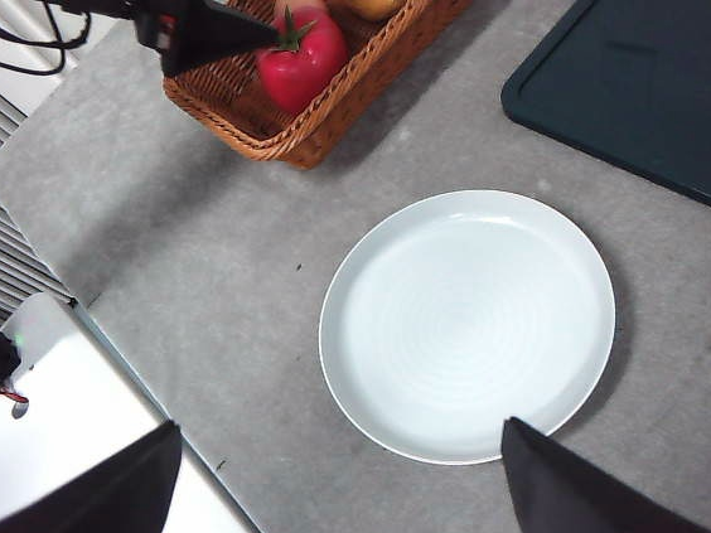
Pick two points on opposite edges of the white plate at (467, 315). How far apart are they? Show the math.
Physical size ≈ 18.3 cm
Edges: (330, 389), (602, 262)
Size in pixels = √((602 - 330)² + (389 - 262)²) = 300 px
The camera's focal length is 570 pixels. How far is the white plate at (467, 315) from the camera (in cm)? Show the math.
Distance = focal length × physical size / size in pixels = 570 × 18.3 / 300 = 34.8 cm
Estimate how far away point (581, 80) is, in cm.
40.8
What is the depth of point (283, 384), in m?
0.407
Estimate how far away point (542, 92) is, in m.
0.417
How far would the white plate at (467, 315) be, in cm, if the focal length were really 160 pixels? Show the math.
Distance = focal length × physical size / size in pixels = 160 × 18.3 / 300 = 9.8 cm
